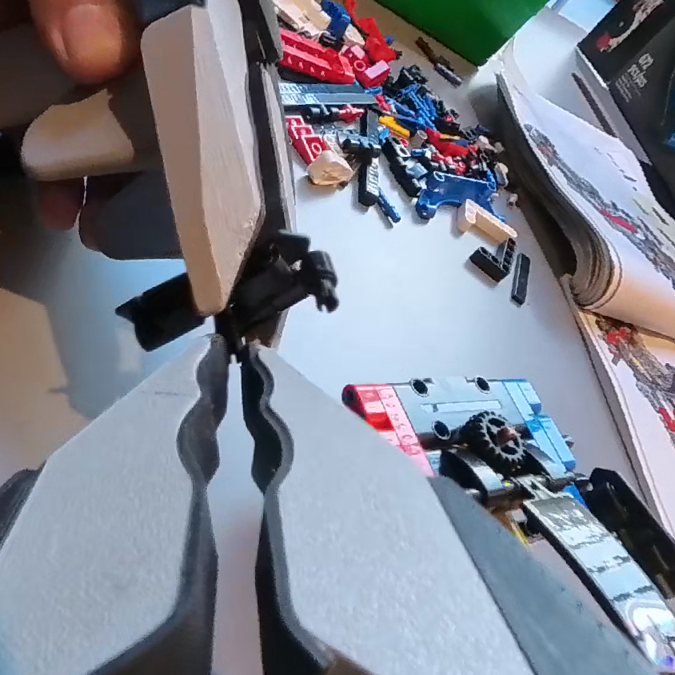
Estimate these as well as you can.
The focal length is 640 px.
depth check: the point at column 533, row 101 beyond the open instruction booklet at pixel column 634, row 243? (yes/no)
yes
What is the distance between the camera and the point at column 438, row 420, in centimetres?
~21.2 cm
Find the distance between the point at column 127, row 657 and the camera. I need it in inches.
~2.4 in
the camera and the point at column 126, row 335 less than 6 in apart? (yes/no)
no
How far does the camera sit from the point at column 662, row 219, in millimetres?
~566 mm
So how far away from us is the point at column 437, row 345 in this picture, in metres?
~0.324 m
